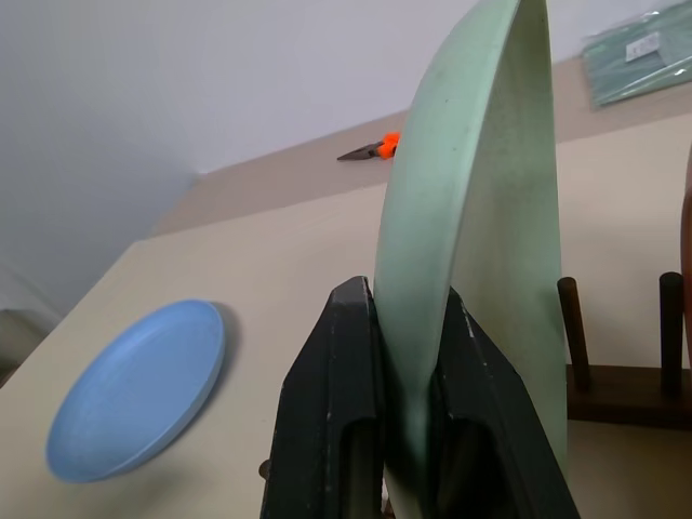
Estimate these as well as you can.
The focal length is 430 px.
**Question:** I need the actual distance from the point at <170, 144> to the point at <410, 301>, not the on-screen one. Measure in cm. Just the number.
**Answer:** 83.9

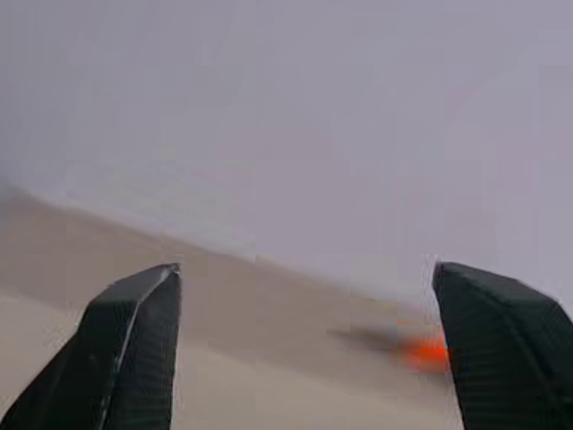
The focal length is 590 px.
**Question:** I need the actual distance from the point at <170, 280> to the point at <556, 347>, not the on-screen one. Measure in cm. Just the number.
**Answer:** 5.6

